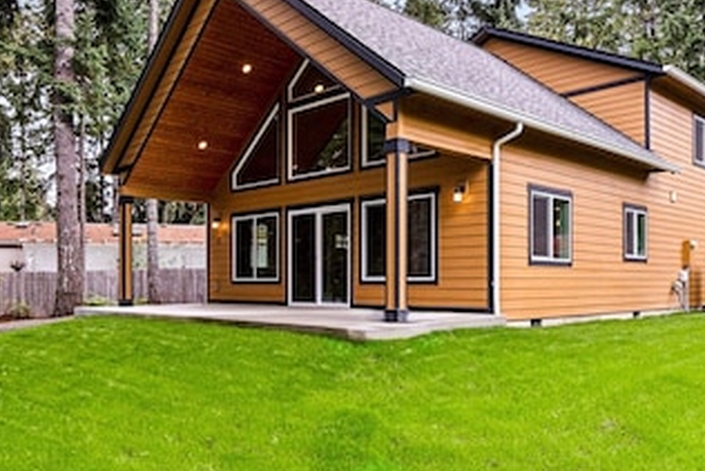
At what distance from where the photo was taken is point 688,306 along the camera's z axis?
14.2 meters

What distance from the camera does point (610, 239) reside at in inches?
460

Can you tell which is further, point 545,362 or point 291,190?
point 291,190

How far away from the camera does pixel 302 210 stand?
1184 cm

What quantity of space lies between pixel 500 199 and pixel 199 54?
4.92 meters

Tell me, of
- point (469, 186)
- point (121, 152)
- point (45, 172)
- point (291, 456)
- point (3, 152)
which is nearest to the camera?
point (291, 456)

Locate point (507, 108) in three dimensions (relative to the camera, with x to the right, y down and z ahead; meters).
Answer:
(1.86, -1.54, 9.04)

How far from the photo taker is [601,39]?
24.9 m

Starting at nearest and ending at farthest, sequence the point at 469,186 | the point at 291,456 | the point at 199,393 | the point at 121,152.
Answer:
1. the point at 291,456
2. the point at 199,393
3. the point at 469,186
4. the point at 121,152

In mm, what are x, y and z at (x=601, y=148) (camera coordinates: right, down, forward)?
(3546, -1225, 10768)

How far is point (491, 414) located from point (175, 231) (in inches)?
934

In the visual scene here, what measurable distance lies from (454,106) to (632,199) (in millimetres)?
5136

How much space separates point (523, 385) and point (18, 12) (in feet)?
51.9

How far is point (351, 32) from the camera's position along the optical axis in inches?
337

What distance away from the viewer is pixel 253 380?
236 inches

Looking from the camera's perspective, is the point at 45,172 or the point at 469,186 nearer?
the point at 469,186

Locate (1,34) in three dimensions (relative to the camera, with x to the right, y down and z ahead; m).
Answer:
(-8.36, -4.75, 16.16)

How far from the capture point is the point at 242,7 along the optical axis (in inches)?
389

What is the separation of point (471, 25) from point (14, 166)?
68.3 feet

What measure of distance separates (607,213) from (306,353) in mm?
6812

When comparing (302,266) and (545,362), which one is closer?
(545,362)

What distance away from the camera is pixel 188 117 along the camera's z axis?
455 inches

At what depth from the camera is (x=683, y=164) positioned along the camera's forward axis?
14.0 m
